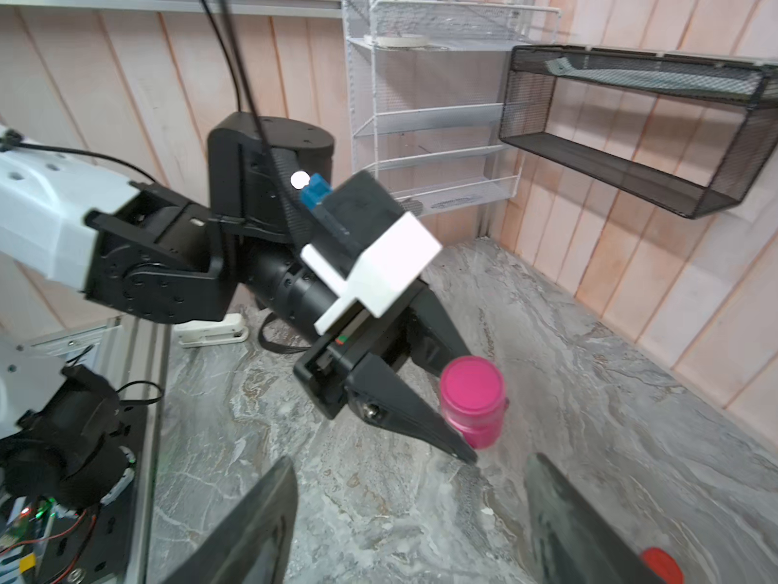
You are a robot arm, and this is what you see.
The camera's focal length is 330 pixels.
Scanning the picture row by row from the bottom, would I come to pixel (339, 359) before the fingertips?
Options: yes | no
no

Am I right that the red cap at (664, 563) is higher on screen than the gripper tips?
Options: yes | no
no

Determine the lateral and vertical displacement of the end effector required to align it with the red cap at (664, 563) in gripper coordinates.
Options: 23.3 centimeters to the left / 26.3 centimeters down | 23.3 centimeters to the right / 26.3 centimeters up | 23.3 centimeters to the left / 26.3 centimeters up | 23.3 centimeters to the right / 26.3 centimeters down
23.3 centimeters to the right / 26.3 centimeters down

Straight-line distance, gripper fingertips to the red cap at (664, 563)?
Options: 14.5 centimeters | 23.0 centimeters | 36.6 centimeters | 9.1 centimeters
36.6 centimeters

